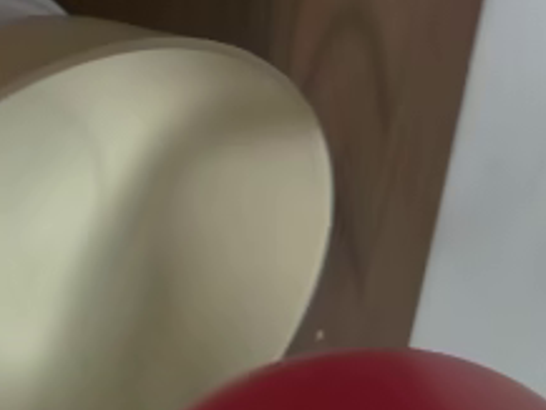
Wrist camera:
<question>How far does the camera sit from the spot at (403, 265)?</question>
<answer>21.2 in.</answer>
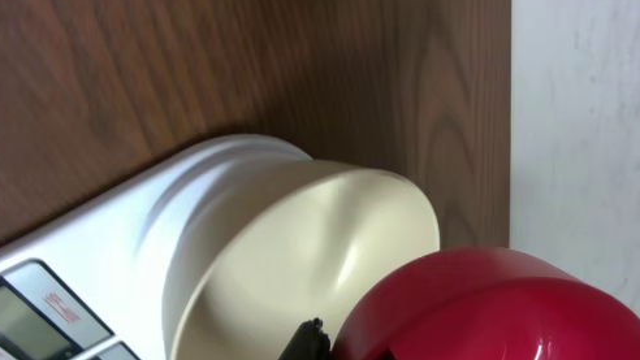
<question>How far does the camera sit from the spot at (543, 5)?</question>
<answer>13.8 in.</answer>
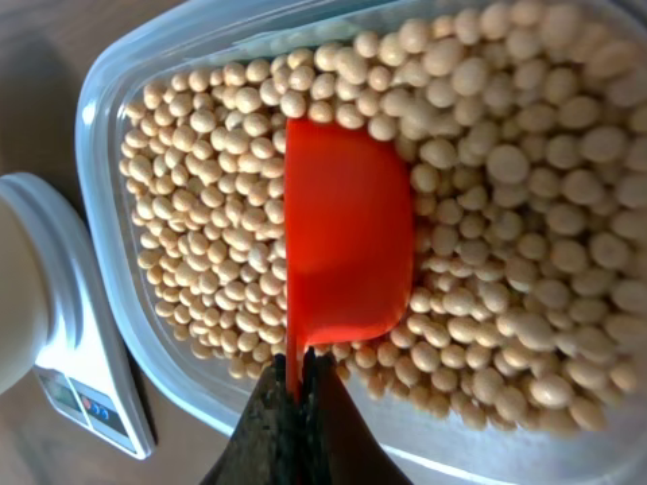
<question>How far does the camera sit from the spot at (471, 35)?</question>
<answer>3.4 in.</answer>
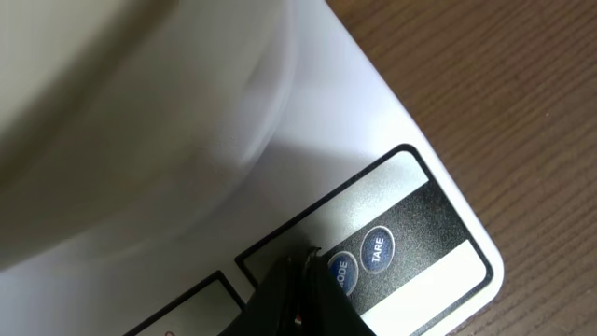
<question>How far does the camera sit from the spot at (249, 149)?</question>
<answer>3.7 in.</answer>
